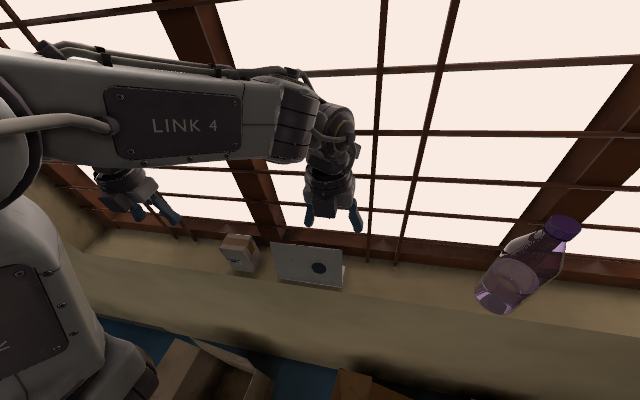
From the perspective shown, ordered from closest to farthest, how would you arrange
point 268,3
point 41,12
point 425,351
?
point 268,3
point 41,12
point 425,351

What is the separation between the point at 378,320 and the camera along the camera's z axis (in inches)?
25.98

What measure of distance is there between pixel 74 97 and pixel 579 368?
1060 mm

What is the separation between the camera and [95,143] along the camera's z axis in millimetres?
132

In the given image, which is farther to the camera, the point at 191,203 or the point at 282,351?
the point at 282,351

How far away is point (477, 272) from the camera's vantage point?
0.576 meters

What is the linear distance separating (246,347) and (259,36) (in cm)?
152.4

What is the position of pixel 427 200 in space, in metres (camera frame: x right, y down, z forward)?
(0.232, 0.001, 0.514)

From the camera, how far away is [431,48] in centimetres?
32.3

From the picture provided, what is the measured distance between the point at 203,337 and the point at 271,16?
164.7cm

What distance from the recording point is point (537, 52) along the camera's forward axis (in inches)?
11.95

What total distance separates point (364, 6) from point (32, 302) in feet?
1.364

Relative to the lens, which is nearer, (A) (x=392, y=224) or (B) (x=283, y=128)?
(B) (x=283, y=128)

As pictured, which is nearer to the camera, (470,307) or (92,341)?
(92,341)

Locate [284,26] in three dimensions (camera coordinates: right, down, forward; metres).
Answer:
(-0.050, -0.247, 0.338)

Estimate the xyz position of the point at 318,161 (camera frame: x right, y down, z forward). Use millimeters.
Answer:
(-2, -51, 315)

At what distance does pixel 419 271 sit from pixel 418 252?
5.2 centimetres

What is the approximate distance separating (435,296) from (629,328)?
1.153ft

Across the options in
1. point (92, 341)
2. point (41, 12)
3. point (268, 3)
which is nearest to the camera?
point (92, 341)

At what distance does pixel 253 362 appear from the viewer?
4.458ft

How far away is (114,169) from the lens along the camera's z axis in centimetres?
37.6

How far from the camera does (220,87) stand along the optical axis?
6.45 inches

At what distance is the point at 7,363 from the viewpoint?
0.465ft
